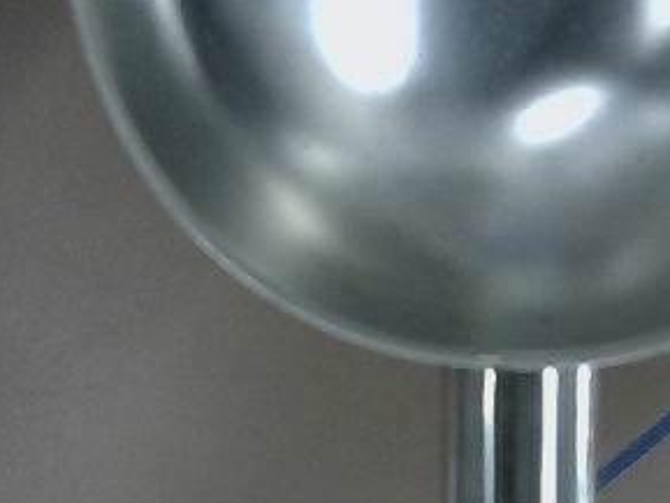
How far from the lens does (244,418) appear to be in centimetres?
41.6

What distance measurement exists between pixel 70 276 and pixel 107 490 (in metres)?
0.107

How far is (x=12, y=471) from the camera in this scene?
1.389 ft

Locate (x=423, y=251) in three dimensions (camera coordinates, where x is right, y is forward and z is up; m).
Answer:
(0.010, 0.126, 0.000)

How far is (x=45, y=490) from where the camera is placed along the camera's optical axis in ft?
1.414

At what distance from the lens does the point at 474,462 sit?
0.113 m

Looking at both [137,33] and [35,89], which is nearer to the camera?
[137,33]

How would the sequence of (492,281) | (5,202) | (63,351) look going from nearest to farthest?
(492,281)
(5,202)
(63,351)

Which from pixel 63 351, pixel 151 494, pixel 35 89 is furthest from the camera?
pixel 151 494

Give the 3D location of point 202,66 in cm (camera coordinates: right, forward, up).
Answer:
(-1.6, 13.2, 2.3)

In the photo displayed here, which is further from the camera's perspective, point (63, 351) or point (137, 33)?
point (63, 351)

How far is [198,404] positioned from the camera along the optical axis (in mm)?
410

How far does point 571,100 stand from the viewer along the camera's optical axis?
0.415ft

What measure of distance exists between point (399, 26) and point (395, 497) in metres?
0.348

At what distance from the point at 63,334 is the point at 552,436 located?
29.8 cm

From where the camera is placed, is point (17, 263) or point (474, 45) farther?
point (17, 263)

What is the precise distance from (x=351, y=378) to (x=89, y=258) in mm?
108

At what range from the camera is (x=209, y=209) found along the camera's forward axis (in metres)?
0.129

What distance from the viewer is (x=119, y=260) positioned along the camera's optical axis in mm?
368

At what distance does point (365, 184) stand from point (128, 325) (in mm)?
270

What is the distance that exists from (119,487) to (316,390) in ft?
0.300

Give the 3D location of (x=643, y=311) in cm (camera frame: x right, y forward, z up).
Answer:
(3.6, 12.1, -0.7)

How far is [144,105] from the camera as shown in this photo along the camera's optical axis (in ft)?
0.433
